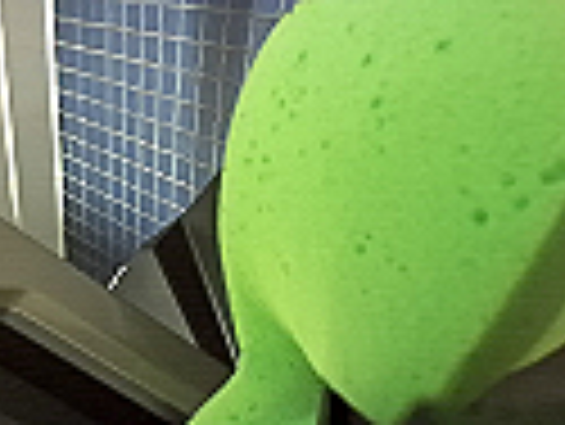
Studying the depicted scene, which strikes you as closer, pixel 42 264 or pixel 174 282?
pixel 42 264

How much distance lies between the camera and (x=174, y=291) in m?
0.412

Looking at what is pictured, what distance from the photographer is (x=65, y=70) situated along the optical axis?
0.928 metres

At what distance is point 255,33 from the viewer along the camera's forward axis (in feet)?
1.945

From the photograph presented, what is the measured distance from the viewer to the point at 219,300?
1.337ft

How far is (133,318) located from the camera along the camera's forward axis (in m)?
0.211

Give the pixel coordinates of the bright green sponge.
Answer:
[418, 192]

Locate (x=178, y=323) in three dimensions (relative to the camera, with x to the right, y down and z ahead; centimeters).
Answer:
(-10.6, 11.4, 41.0)

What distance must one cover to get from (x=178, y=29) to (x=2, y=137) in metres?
0.539

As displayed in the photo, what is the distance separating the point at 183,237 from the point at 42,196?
784 millimetres

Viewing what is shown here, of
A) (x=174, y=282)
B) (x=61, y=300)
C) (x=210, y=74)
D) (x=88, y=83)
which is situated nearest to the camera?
(x=61, y=300)

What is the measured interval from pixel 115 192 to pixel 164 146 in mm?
221

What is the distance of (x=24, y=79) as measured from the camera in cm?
92.3

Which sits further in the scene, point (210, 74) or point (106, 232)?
point (106, 232)

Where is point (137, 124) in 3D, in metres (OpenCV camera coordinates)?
(-0.290, -0.177, 0.810)

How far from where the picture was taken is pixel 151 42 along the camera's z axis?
0.733 m

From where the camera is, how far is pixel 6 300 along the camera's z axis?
0.618 feet

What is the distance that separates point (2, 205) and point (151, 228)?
16.02 inches
